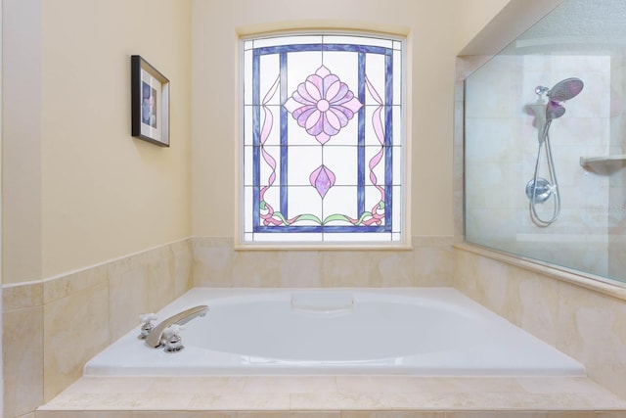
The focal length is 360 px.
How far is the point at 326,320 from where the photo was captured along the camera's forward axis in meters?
1.98

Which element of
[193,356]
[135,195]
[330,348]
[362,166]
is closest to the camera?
[193,356]

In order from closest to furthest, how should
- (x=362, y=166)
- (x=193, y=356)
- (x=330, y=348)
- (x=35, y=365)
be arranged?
(x=35, y=365), (x=193, y=356), (x=330, y=348), (x=362, y=166)

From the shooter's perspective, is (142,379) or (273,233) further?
(273,233)

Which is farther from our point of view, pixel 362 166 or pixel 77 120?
pixel 362 166

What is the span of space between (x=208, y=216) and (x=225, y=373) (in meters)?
1.25

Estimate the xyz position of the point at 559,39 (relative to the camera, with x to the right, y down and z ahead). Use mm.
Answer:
(1046, -717, 1545)

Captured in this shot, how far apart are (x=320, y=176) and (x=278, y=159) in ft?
0.96

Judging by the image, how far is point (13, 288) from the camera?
37.3 inches

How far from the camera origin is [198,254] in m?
2.24

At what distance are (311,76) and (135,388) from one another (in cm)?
194

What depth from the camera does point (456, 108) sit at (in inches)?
87.5

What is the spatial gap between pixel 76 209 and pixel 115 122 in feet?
1.32

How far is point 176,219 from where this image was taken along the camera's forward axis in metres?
2.00

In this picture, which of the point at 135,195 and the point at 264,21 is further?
the point at 264,21

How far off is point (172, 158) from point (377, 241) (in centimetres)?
132

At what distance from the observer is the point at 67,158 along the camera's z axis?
1099 millimetres

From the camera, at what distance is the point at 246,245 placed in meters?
2.31

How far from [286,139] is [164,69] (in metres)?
0.81

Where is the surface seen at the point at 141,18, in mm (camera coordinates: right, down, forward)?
(-742, -825, 1577)

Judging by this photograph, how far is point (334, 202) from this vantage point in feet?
7.73

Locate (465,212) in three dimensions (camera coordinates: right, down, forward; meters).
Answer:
(0.93, 0.02, 2.22)

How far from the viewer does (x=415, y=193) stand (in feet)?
7.34
